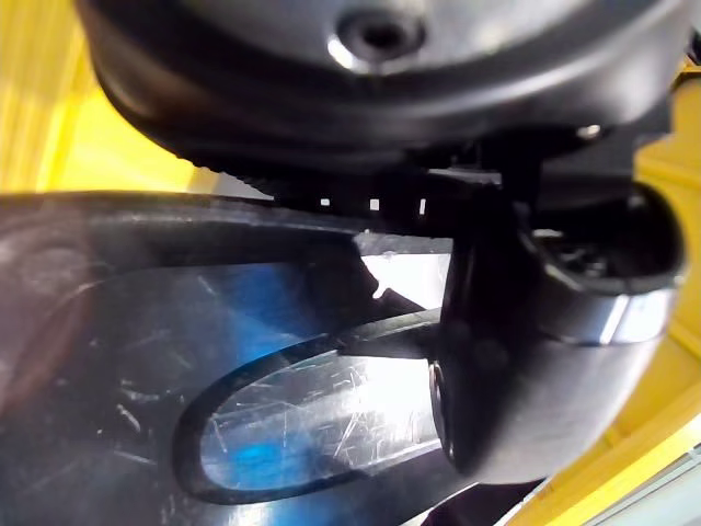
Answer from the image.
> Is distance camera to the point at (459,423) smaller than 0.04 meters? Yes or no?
No
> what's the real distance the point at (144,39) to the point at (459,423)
They're about 0.089 meters apart.
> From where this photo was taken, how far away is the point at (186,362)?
Roughly 0.089 meters.
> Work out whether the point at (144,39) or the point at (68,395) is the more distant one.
the point at (68,395)
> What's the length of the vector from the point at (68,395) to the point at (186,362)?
Close to 0.027 meters.
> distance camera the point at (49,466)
It's about 0.093 meters away.
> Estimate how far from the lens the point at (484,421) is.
0.069 meters or so.
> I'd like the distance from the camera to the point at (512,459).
Around 0.072 meters.
